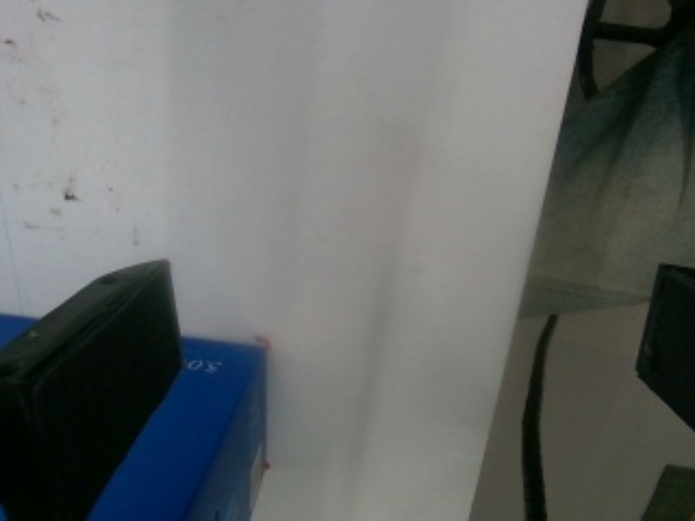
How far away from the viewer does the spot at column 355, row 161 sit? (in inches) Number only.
9.6
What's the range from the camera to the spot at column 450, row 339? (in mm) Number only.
274
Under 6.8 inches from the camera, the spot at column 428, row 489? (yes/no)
No
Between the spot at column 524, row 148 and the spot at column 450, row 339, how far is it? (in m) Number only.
0.114
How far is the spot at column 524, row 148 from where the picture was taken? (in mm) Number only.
235
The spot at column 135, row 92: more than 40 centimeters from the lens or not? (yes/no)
No
